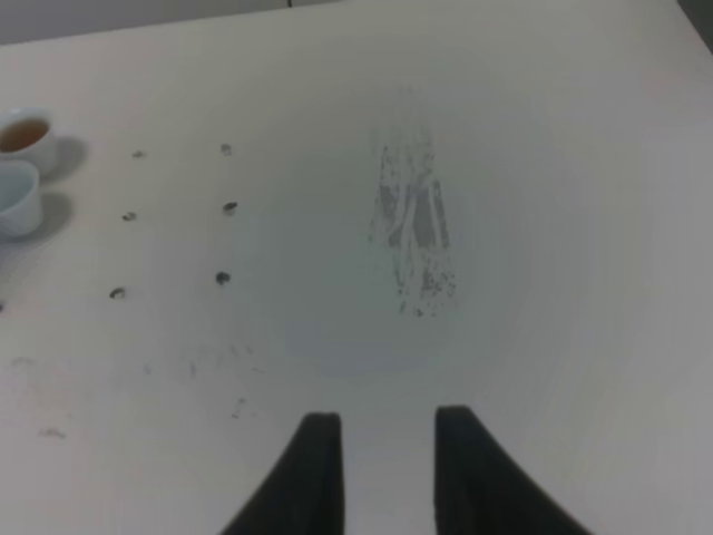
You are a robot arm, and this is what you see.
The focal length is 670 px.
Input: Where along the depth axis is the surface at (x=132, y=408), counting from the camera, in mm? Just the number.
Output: 418
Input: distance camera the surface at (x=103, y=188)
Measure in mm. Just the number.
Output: 553
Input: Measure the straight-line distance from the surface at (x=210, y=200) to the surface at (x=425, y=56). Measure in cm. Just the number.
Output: 24.6
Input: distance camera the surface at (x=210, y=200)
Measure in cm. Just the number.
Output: 53.0
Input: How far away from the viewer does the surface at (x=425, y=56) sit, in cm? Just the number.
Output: 62.2
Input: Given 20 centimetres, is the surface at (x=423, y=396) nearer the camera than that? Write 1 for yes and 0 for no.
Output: 0
